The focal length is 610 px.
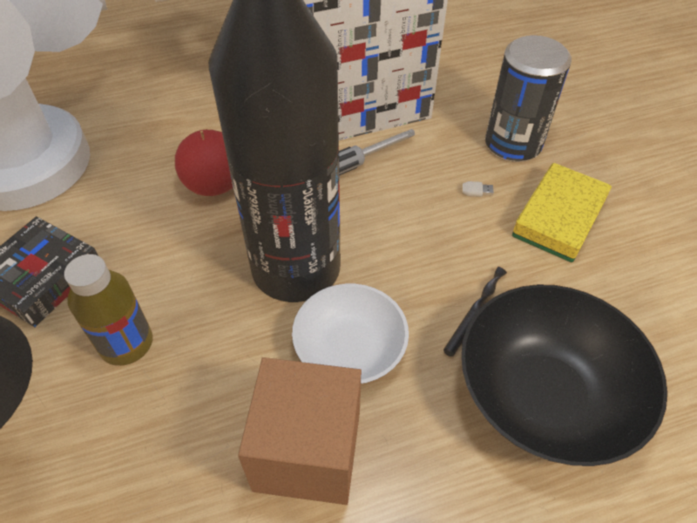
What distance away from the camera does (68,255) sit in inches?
22.72

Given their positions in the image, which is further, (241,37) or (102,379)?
(102,379)

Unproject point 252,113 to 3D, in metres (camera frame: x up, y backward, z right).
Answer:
(0.097, -0.403, -0.063)

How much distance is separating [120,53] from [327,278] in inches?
18.82

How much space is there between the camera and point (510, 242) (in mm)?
622

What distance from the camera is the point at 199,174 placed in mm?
614

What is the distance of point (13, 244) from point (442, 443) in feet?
1.43

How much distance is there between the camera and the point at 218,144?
61.8 cm

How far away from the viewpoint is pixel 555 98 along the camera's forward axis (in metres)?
0.63

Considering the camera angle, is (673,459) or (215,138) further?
(215,138)

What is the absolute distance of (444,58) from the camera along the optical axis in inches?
32.01

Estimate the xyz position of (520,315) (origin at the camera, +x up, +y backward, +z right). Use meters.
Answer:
(-0.047, -0.540, 0.151)

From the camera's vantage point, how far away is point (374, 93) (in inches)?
26.71

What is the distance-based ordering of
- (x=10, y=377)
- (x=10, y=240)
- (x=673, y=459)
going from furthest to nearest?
(x=10, y=240)
(x=673, y=459)
(x=10, y=377)

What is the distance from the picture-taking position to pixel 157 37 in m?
0.84

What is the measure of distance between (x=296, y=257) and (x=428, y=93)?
0.30m

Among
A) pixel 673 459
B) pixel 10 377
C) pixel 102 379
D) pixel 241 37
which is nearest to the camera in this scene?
pixel 10 377

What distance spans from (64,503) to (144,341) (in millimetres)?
138

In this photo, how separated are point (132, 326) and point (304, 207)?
17.6cm

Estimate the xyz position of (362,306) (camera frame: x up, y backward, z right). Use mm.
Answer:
(-41, -563, 12)

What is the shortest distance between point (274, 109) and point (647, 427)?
1.174 feet

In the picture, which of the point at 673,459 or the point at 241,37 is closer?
the point at 241,37

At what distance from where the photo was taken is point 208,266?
0.60 metres
